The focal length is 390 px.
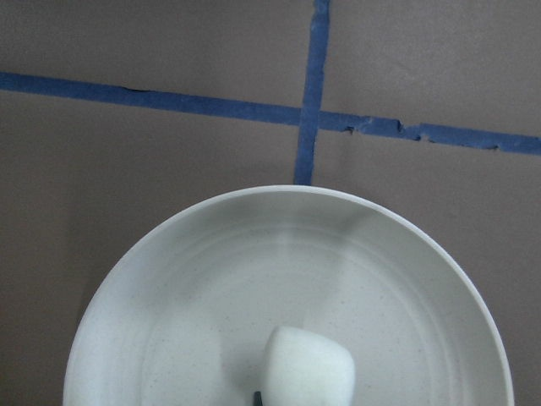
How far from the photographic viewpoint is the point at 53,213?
0.209m

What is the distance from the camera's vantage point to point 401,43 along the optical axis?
21.0cm

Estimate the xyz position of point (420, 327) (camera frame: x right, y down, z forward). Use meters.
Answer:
(0.074, 0.060, 0.194)

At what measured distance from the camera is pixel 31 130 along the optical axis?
212 mm

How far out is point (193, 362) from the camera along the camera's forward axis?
0.655ft

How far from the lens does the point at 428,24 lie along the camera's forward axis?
0.211 meters

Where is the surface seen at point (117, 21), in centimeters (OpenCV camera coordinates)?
(-8.4, -10.0, 21.4)

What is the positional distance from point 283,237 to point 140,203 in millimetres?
78

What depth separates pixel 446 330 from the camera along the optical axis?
0.188 metres

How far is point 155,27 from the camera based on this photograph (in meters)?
0.214

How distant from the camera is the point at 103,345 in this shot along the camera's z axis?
185mm

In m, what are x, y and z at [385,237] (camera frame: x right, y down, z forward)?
(0.054, 0.015, 0.187)

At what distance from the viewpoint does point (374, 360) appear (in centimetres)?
19.7

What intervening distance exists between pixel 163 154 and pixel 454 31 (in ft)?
0.555

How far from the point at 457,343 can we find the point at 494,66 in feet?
0.475

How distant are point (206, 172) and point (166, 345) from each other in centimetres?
9.1

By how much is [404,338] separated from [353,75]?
5.43 inches

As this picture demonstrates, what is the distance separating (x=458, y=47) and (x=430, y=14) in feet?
0.076
